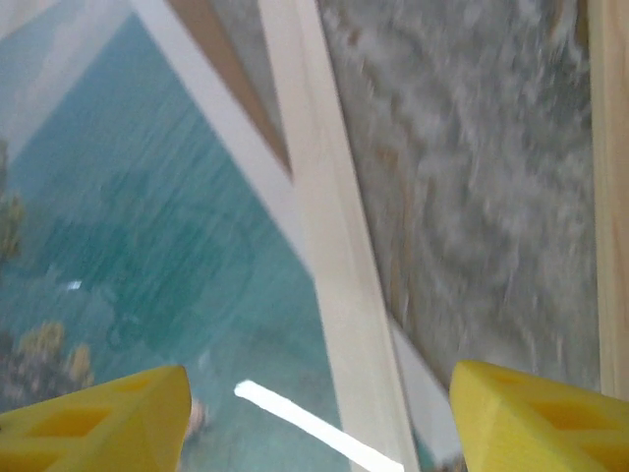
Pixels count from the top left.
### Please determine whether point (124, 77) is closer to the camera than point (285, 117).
No.

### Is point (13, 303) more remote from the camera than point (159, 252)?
Yes.

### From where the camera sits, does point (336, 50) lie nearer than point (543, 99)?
No.

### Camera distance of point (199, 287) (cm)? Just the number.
17.1

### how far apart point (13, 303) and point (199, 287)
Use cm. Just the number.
13.5

